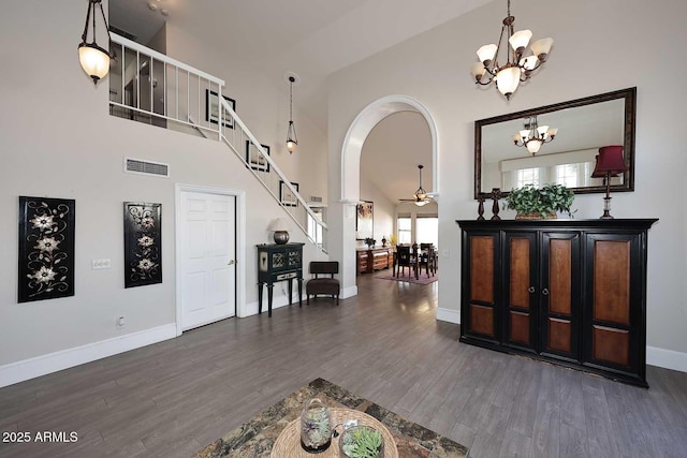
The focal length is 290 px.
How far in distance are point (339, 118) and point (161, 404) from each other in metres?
5.52

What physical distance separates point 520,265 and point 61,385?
5111 mm

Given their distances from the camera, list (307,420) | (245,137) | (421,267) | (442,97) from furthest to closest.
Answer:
(421,267), (245,137), (442,97), (307,420)

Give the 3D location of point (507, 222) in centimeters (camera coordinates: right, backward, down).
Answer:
(201, -352, -8)

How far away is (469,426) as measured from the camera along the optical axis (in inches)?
89.7

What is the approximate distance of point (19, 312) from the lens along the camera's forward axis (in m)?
2.92

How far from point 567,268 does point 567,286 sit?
20 cm

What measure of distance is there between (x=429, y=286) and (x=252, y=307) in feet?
14.5

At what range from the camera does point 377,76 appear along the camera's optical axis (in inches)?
217

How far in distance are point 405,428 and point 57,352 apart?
3.78 meters

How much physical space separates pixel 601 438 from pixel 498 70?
10.3 ft

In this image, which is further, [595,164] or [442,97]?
[442,97]

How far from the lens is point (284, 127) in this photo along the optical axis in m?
7.70

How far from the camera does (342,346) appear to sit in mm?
3746

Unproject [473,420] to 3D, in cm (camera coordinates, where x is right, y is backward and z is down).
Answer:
(106, -234, 157)

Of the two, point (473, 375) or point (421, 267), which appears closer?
point (473, 375)

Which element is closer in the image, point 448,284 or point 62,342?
point 62,342

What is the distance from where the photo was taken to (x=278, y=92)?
7461 millimetres

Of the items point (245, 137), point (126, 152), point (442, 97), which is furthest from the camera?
point (245, 137)

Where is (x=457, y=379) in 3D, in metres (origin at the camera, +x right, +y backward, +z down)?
(1.19, -2.97, 1.56)

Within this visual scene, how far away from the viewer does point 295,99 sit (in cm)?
761

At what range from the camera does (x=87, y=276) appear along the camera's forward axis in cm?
332

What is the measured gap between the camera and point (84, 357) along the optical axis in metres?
3.28
